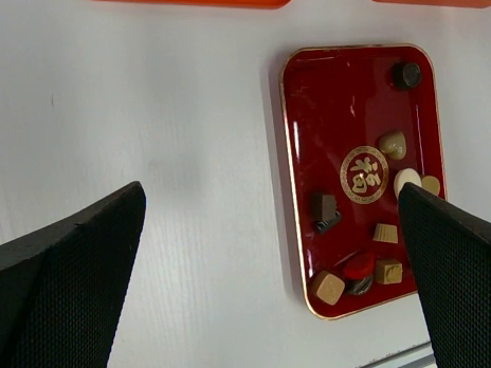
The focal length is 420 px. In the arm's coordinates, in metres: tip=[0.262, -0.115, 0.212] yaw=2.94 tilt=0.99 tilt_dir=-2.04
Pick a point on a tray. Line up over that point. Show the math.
Tray: pixel (341, 100)
Going straight down, the gripper lands at: (178, 180)
Offset right in the image ≈ 0.148 m
Offset up in the image ≈ 0.072 m
Image right, in the arm's axes = (cos(yaw), sin(yaw)) = (cos(2.94), sin(2.94)) = (-0.980, 0.200)
Image up, in the arm's axes = (-sin(yaw), cos(yaw)) = (-0.200, -0.980)
Move = offset right × image right + offset up × image up = 0.148 × (-0.980, 0.200) + 0.072 × (-0.200, -0.980) = (-0.159, -0.041) m
New position = tip + move = (0.262, -0.115) + (-0.159, -0.041) = (0.103, -0.156) m
Length of the move = √((-0.159)² + (-0.041)²) = 0.164 m
Already lined up (within 0.02 m)? 0.164 ≥ 0.02, so no
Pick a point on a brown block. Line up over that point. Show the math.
Brown block: pixel (388, 270)
Going straight down, the gripper lands at: (178, 180)
Offset right in the image ≈ 0.193 m
Offset up in the image ≈ -0.086 m
Image right, in the arm's axes = (cos(yaw), sin(yaw)) = (cos(2.94), sin(2.94)) = (-0.980, 0.200)
Image up, in the arm's axes = (-sin(yaw), cos(yaw)) = (-0.200, -0.980)
Move = offset right × image right + offset up × image up = 0.193 × (-0.980, 0.200) + (-0.086) × (-0.200, -0.980) = (-0.172, 0.123) m
New position = tip + move = (0.262, -0.115) + (-0.172, 0.123) = (0.090, 0.008) m
Length of the move = √((-0.172)² + 0.123²) = 0.211 m
Already lined up (within 0.02 m)? 0.211 ≥ 0.02, so no
